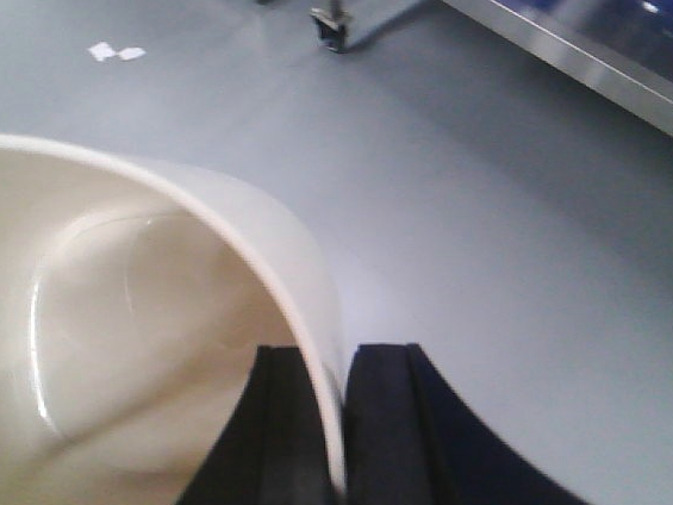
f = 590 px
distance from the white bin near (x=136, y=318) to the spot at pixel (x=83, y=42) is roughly 5.8 ft
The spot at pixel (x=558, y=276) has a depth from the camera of 3.8 ft.
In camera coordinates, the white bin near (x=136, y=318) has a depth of 0.7 ft.
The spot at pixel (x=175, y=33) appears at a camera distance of 5.5 ft.
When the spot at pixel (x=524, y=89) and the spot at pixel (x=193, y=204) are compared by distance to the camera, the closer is the spot at pixel (x=193, y=204).
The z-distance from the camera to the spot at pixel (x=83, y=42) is 5.6 ft.
